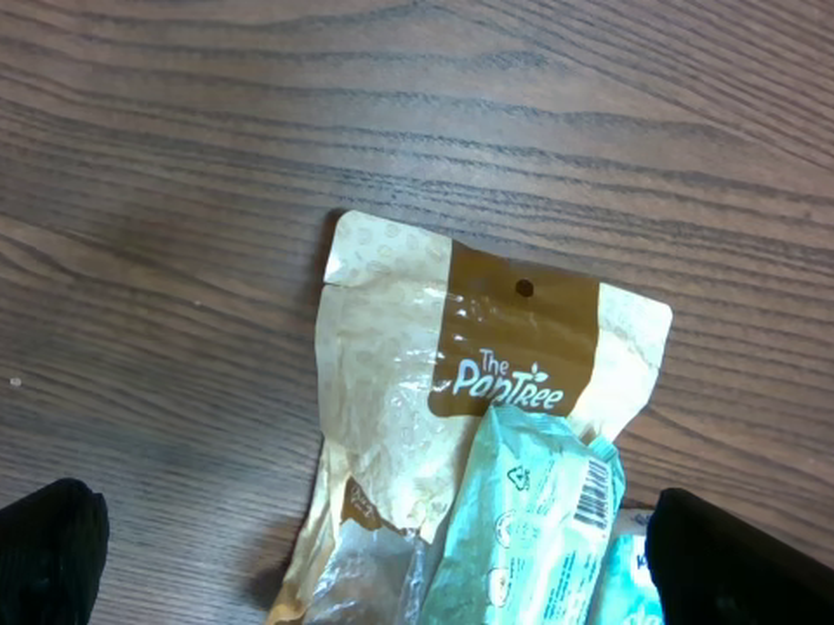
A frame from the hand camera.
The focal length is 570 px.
How far must the arm move sideways so the gripper is aligned with the tan snack bag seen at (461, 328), in inches? Use signs: + is right. 1.3
Is the gap between the fingertips and the teal packet seen at (541, 493) smaller than 3 inches? Write 1 for yes and 0 for no. 0
Along the line the hand is pointing, how far ahead of the fingertips does the tan snack bag lie, in inches? 4.2
